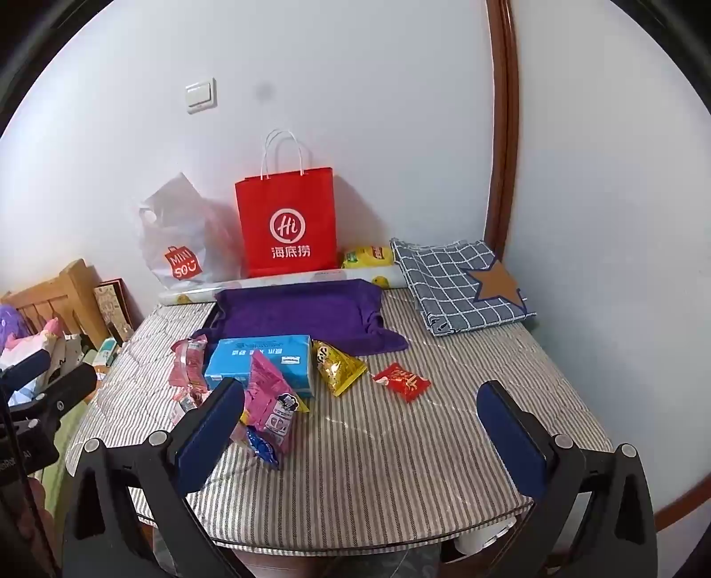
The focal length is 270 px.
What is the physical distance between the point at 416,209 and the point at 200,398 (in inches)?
26.44

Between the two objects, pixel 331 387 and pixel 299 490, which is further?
pixel 331 387

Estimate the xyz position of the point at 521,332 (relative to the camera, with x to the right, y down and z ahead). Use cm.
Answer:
(33.0, 6.1, 49.3)

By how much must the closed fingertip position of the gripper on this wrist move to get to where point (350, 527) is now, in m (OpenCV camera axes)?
(-0.012, 0.201, 0.087)

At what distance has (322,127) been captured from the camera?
0.564 metres

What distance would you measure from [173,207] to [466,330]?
667mm

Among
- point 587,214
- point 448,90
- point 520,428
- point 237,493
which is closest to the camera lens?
point 520,428

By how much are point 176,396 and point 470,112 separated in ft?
2.977

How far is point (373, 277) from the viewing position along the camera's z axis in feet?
2.054

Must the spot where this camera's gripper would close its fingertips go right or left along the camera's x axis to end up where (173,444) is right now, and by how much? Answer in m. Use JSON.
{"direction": "left", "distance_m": 0.058}

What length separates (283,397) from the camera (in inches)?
12.49

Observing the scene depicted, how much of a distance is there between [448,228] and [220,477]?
786 mm

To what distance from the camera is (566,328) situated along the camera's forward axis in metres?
0.477

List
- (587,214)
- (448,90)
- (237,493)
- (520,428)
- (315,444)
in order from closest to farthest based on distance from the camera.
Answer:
(520,428) → (237,493) → (315,444) → (587,214) → (448,90)

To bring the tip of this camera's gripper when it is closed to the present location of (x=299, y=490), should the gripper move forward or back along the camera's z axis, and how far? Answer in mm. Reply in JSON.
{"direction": "forward", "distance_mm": 125}

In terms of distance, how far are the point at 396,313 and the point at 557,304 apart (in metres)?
0.379

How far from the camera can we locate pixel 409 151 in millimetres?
618

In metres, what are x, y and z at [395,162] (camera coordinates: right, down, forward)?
(0.087, -0.359, 0.633)

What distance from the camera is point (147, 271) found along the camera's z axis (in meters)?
0.706

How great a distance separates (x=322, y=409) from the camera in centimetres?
35.7

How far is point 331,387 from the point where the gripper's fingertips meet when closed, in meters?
0.275

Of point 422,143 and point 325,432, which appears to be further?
point 422,143

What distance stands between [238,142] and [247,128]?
4.2cm

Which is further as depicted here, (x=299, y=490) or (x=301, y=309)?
(x=301, y=309)

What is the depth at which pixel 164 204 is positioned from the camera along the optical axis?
0.455 meters

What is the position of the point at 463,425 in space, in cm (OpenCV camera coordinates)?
(13.8, 16.6, 32.6)

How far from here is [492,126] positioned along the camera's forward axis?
57.9 centimetres
